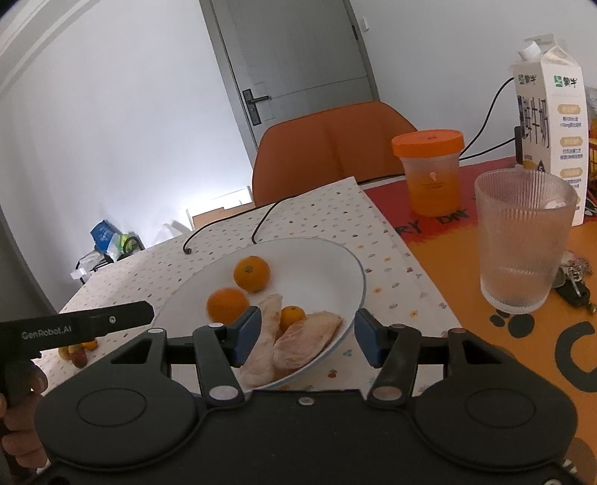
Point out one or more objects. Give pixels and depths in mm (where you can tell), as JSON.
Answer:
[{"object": "white plate", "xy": [328, 261], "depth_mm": 270}, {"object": "milk carton", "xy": [550, 123]}, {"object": "ribbed glass", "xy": [522, 243]}, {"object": "orange-lidded jar", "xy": [429, 172], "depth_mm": 317}]

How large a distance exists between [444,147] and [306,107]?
55.90 inches

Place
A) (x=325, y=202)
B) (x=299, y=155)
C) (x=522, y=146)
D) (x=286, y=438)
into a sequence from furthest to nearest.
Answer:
1. (x=299, y=155)
2. (x=325, y=202)
3. (x=522, y=146)
4. (x=286, y=438)

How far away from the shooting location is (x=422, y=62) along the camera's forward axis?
88.1 centimetres

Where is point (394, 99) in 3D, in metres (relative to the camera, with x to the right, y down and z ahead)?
(0.475, -0.808, 1.316)

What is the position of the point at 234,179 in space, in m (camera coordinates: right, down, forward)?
(-0.460, -0.430, 1.686)

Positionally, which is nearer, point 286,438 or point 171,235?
point 286,438

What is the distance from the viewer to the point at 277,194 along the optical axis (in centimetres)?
68.3

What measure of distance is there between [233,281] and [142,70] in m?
1.806

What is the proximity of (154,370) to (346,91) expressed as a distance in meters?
1.742

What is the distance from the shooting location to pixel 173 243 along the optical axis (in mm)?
544

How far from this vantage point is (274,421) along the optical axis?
0.159 ft

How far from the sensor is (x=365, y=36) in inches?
49.29

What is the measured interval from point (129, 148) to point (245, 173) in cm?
84.6

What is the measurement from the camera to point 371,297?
247 mm

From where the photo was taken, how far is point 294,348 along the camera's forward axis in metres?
0.175

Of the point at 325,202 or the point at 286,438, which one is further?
the point at 325,202

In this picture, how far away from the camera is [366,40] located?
1.274 m
